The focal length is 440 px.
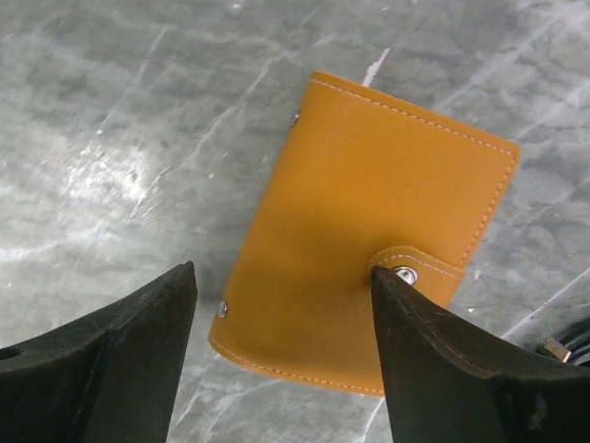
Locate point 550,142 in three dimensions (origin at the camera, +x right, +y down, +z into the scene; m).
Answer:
(0.099, -0.030, 0.170)

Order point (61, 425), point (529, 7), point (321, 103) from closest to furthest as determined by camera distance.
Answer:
point (61, 425), point (321, 103), point (529, 7)

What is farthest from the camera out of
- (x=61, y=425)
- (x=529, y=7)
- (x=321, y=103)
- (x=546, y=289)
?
(x=546, y=289)

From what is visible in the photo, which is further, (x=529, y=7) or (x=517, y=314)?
(x=517, y=314)

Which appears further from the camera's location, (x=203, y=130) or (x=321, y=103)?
(x=203, y=130)

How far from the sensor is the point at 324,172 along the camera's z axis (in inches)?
5.21

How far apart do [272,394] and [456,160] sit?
0.419 feet

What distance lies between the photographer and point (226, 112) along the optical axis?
15.0 cm

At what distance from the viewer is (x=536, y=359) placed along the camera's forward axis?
7.3 centimetres

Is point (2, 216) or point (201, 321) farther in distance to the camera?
point (201, 321)

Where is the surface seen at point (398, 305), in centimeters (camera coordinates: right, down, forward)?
(2.6, 2.1, 11.0)

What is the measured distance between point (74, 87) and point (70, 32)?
1.6 centimetres

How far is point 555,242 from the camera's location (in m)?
0.19

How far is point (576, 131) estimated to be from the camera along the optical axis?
6.67 inches

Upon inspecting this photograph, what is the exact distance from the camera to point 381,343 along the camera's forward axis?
0.13m

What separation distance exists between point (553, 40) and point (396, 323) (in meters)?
0.12

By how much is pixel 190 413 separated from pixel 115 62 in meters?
0.14

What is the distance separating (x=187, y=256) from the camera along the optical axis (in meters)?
0.17

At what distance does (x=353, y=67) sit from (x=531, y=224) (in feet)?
0.33

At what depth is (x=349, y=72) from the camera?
0.15m

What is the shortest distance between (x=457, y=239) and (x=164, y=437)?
0.342ft

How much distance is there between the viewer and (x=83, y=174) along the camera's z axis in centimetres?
15.1

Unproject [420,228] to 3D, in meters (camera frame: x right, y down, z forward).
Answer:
(0.040, 0.002, 0.139)
